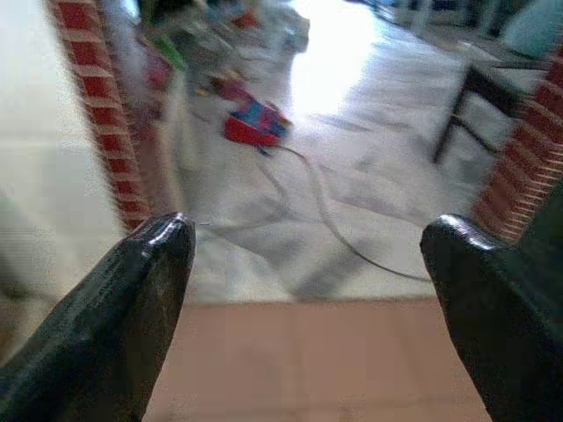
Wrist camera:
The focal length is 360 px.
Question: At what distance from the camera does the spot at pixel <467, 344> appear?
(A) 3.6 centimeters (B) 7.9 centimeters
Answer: B

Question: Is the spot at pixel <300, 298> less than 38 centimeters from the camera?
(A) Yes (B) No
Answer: B

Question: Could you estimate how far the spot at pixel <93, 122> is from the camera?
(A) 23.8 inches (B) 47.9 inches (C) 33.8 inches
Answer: A

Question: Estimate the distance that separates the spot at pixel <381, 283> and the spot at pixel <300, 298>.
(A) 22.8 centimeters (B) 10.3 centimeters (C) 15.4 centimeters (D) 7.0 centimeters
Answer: A

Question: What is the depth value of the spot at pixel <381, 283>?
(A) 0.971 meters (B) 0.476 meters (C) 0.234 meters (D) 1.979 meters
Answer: A

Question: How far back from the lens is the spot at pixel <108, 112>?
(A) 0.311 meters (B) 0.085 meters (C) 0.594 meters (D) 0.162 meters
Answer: C

